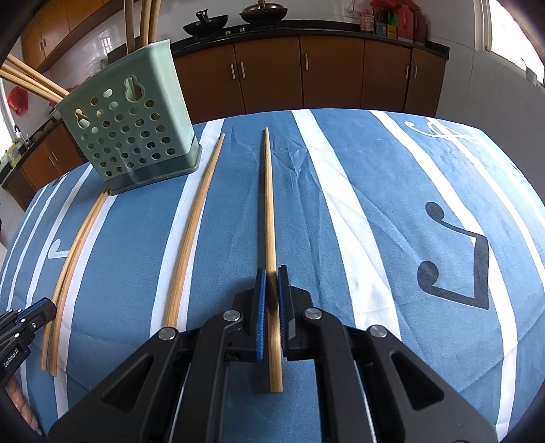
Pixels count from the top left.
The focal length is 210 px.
<question>Compute the depth of pixel (x=288, y=83) in camera coordinates.</question>
<answer>Roughly 1082mm</answer>
<question>Compute the depth of pixel (x=436, y=287) in camera coordinates.</question>
<answer>Roughly 108mm</answer>
<question>Compute the depth of pixel (x=186, y=138) in camera coordinates.</question>
<answer>Roughly 188mm</answer>
